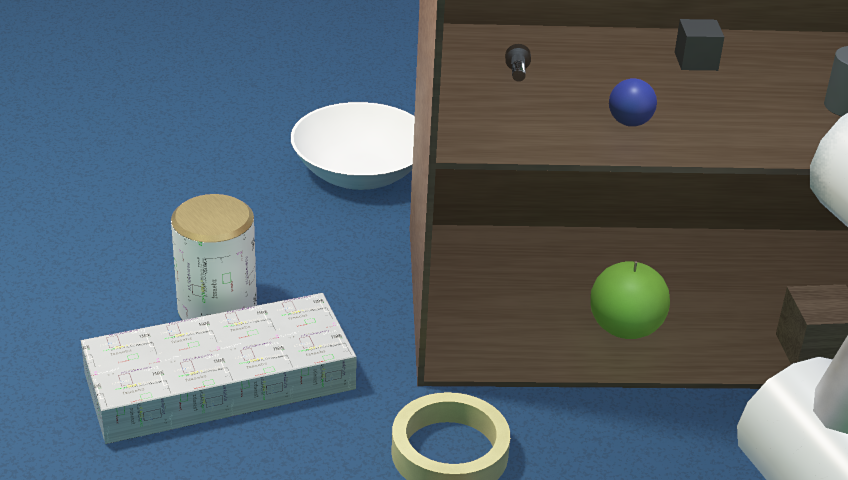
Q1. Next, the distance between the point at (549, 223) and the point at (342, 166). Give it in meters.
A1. 0.24 m

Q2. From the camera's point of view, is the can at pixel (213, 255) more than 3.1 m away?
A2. No

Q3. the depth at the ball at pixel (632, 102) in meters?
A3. 1.17 m

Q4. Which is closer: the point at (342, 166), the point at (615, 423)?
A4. The point at (615, 423)

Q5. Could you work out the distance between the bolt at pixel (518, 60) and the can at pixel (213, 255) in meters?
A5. 0.32 m

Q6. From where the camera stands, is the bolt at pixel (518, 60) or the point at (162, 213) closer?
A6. The bolt at pixel (518, 60)

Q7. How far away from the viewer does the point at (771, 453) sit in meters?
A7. 1.01 m

